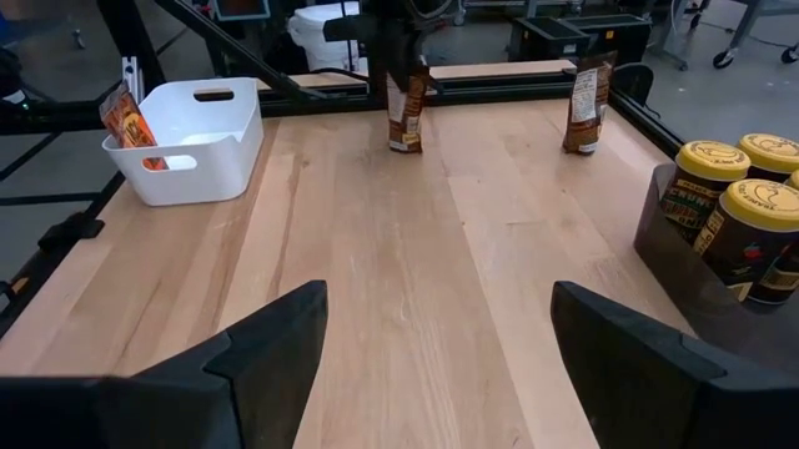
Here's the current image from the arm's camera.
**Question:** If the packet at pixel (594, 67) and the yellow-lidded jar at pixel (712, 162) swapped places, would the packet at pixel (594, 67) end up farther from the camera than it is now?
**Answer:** no

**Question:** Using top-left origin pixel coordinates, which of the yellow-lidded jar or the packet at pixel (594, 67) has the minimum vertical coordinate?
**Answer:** the packet

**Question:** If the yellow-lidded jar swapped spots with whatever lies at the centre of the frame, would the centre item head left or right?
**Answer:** right

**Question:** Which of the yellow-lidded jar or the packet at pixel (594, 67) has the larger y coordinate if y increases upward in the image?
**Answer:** the packet

